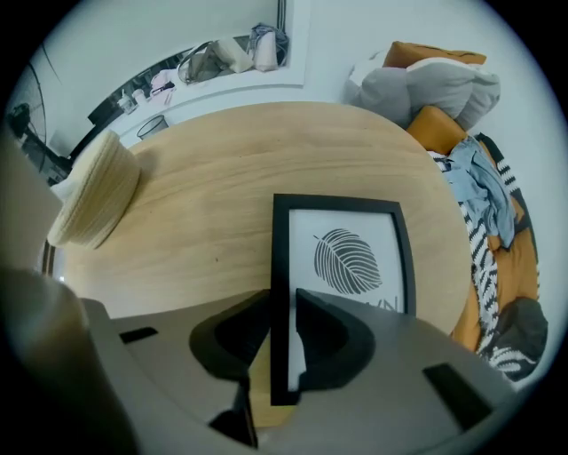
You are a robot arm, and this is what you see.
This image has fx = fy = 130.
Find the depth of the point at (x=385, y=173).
0.159 meters
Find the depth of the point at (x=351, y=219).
0.126 meters
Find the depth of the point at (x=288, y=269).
0.112 meters
